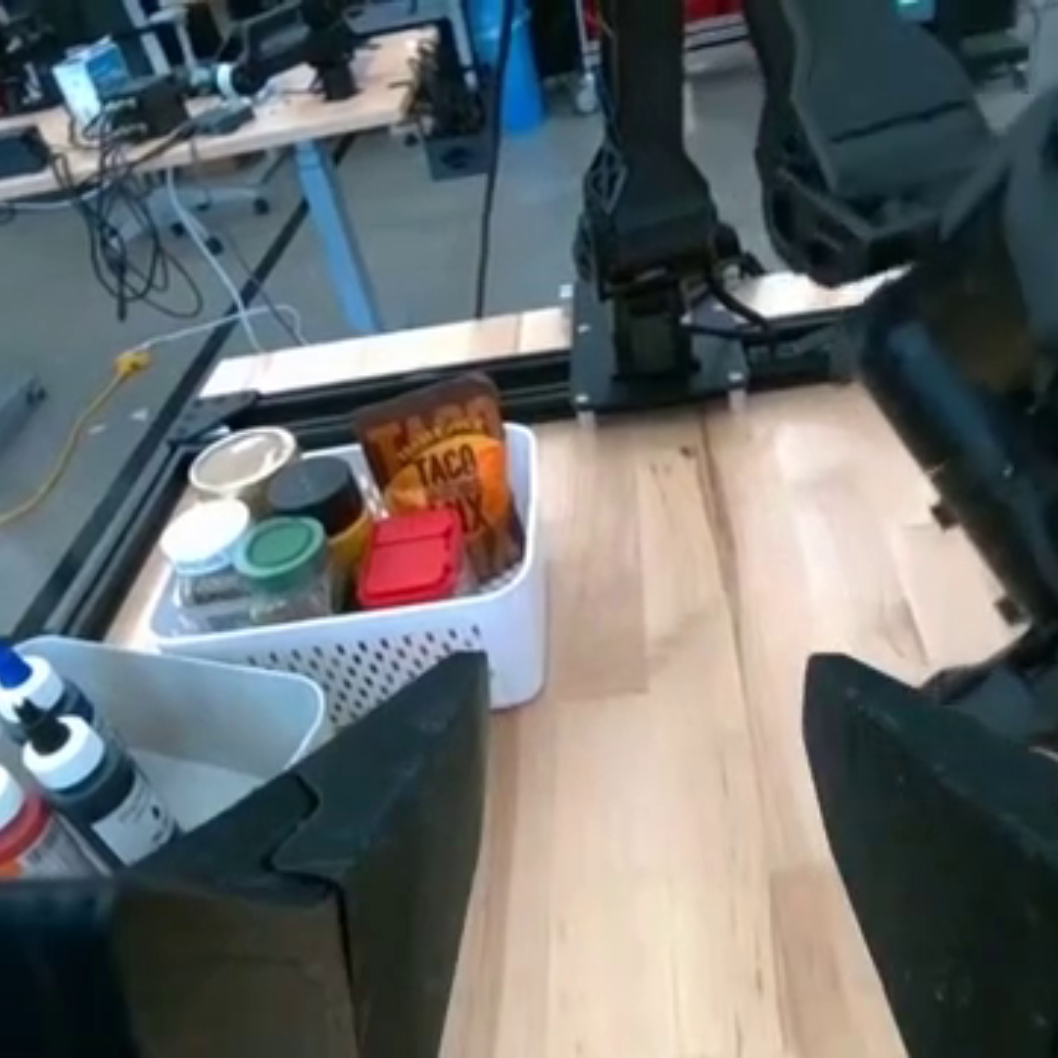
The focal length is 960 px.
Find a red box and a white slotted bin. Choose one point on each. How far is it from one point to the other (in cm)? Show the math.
Red box: pixel (418, 545), depth ≈ 47.0 cm
White slotted bin: pixel (360, 650), depth ≈ 45.2 cm
Difference in the image plane ≈ 5.6 cm
Depth difference = 47.0 - 45.2 = 1.8 cm
Total distance = sqrt(difference in the image plane^2 + depth difference^2) = sqrt(5.6^2 + 1.8^2) = 5.9 cm
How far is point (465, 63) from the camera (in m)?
2.217
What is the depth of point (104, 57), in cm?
201.8
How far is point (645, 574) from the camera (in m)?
0.553
